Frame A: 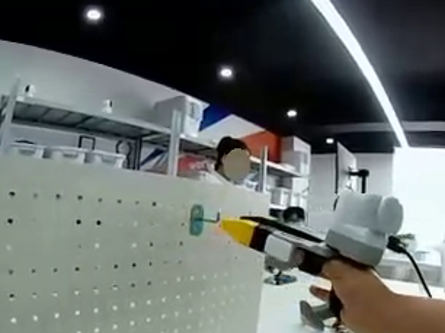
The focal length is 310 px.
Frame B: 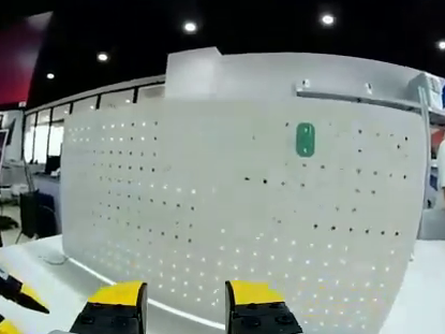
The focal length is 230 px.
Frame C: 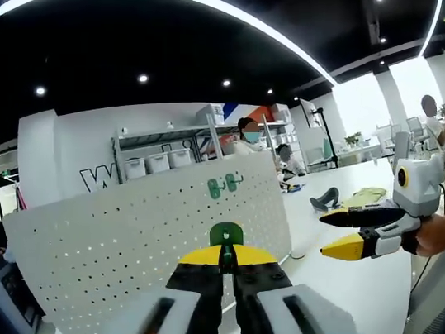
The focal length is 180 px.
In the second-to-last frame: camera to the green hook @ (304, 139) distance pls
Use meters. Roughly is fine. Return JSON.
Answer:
{"value_m": 0.3}
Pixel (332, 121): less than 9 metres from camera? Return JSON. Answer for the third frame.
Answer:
{"value": true}
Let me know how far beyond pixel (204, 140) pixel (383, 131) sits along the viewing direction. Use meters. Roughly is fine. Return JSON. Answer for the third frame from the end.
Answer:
{"value_m": 1.8}
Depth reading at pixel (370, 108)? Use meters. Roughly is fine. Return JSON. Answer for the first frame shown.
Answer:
{"value_m": 4.4}
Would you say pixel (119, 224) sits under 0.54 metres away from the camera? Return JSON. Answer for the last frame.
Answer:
{"value": true}
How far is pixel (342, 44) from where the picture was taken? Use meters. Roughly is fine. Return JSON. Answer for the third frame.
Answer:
{"value_m": 2.4}
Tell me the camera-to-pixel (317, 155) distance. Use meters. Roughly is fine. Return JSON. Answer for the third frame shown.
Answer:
{"value_m": 3.6}
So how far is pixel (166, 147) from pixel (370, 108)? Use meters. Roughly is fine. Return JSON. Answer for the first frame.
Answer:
{"value_m": 3.2}
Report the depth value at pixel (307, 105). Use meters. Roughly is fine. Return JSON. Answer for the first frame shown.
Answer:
{"value_m": 4.7}
